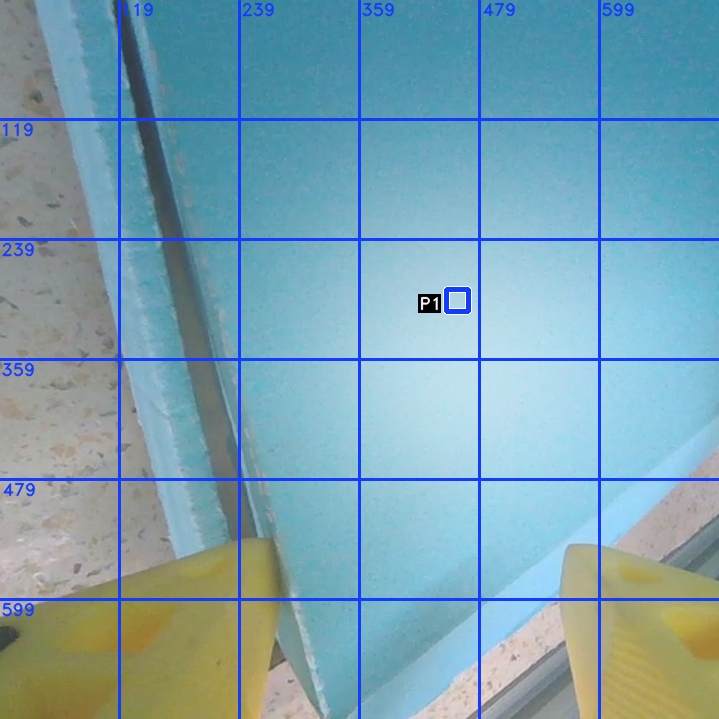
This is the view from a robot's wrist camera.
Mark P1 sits 0.05m from the gripper's fingertips.
